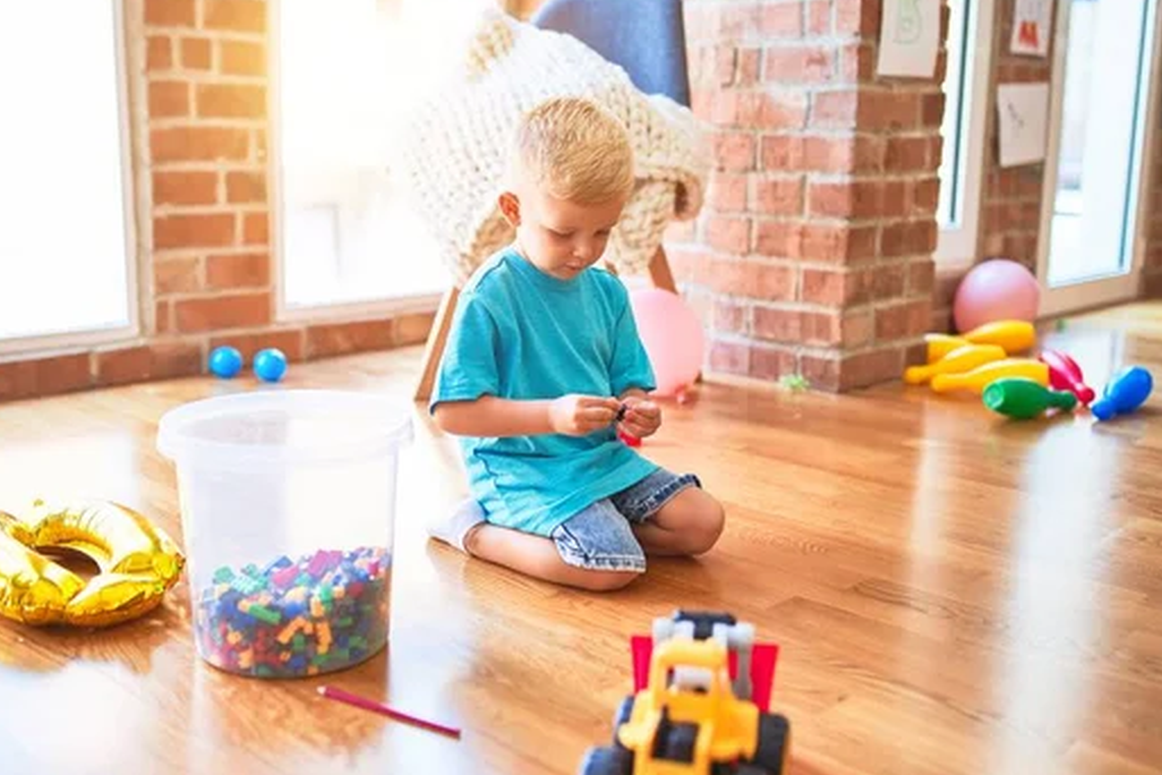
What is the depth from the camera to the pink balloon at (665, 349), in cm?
250.8
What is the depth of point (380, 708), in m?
1.203
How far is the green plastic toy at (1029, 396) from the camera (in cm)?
241.4
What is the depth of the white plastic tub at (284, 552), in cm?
128.1
